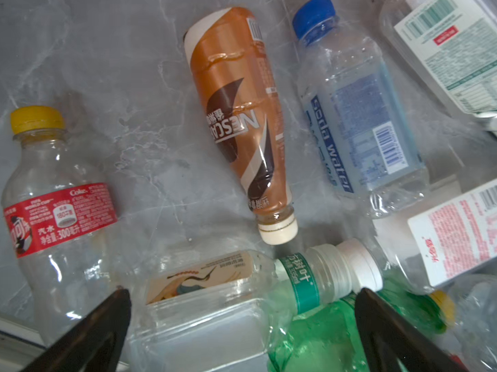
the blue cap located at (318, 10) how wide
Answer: 0.7 in
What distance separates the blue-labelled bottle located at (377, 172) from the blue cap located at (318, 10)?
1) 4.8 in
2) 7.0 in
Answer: 1) 4.8 in
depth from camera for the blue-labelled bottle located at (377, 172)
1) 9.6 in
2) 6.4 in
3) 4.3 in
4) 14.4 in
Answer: 2) 6.4 in
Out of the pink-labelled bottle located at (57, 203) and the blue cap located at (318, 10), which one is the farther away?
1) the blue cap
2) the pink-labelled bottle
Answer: 1) the blue cap
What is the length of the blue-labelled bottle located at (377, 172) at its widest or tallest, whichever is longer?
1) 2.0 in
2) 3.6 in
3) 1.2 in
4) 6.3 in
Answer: 4) 6.3 in
